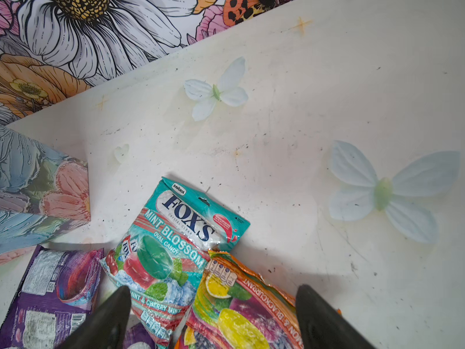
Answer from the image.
Suppose you tipped the photo onto its side so its top edge faced right. Which of the mint packet at (178, 238) or the orange fruit packet at (241, 302) would sit nearer the right edge?
Answer:
The mint packet
In a NumPy image array indexed as img[row, col] with row 0 at the top, is the row index of the orange fruit packet at (241, 302) smaller than that of the mint packet at (178, 238)?
Answer:
No
